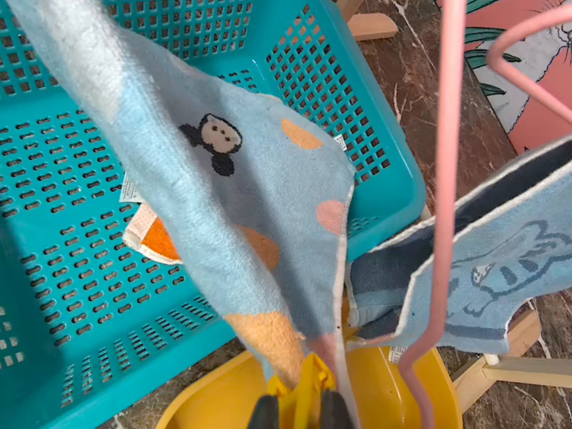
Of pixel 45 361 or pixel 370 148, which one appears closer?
pixel 45 361

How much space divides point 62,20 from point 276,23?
11.63 inches

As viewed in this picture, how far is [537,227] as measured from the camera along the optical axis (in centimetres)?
25.5

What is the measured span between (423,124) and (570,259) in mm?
224

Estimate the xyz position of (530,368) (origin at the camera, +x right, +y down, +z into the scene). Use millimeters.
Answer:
(243, 142, 365)

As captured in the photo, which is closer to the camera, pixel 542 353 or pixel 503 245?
pixel 503 245

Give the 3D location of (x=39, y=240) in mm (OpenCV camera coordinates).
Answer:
(-186, 18, 283)

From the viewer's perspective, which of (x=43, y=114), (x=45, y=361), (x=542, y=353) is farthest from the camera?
(x=542, y=353)

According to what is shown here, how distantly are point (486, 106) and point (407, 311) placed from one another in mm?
417

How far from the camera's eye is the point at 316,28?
1.099 feet

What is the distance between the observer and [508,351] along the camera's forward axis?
1.352 ft

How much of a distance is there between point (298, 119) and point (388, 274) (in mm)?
143

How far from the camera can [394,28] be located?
0.50 meters

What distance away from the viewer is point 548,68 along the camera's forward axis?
514 mm

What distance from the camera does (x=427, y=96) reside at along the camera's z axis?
501 mm

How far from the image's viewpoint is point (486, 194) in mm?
214

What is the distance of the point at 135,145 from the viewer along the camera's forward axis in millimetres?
105

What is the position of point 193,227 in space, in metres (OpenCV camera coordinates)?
(-0.027, 0.003, 0.107)

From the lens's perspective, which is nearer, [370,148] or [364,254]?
[364,254]

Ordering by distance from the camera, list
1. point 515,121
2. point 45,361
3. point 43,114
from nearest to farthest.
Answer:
point 45,361, point 43,114, point 515,121

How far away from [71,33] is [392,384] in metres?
0.37

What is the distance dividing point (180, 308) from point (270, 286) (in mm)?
199

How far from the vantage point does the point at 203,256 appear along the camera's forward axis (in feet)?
0.36
